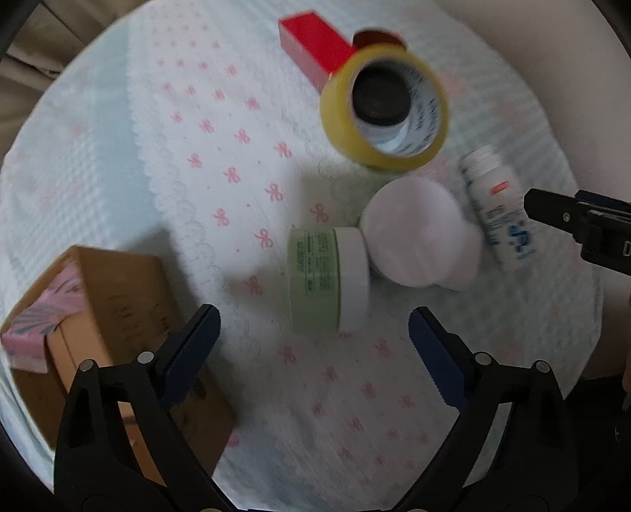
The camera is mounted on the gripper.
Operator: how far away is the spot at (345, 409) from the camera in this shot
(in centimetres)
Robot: 15.8 centimetres
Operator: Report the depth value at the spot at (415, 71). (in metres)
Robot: 0.127 metres
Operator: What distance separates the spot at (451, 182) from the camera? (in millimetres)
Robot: 175 millimetres
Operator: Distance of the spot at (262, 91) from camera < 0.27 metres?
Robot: yes
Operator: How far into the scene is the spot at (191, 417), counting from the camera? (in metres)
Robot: 0.108 metres
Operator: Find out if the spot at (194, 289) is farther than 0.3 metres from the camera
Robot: no
